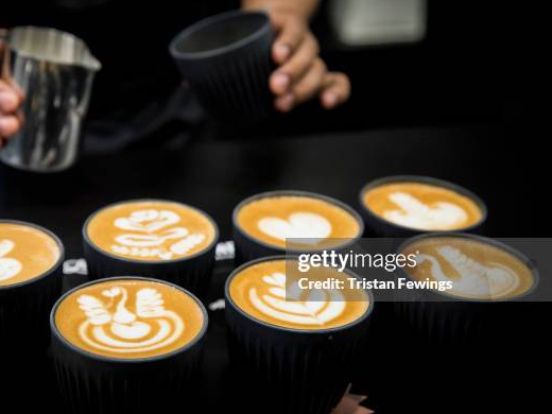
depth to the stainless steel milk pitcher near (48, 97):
37.3 inches
